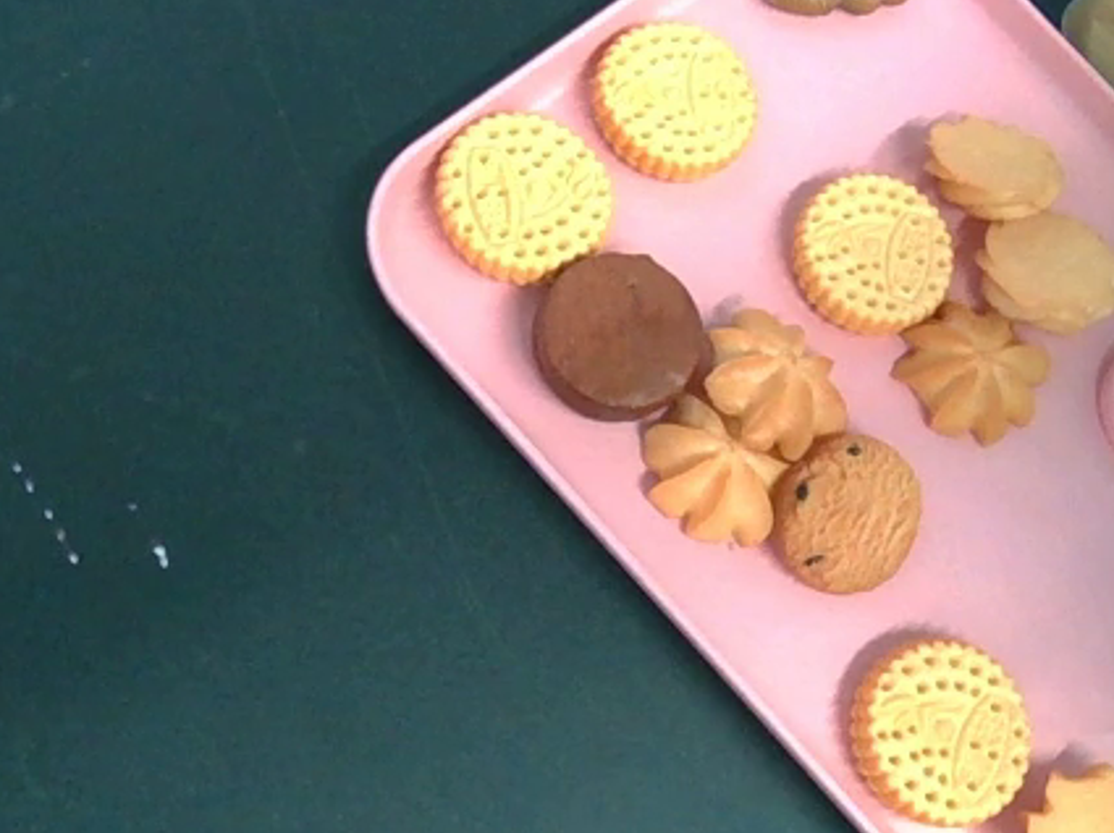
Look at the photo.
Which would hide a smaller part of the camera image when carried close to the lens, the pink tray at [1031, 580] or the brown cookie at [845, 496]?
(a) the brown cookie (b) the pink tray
(a) the brown cookie
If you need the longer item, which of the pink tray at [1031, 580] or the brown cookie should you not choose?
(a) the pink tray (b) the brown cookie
(b) the brown cookie
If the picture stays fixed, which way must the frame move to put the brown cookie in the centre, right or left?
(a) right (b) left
(a) right
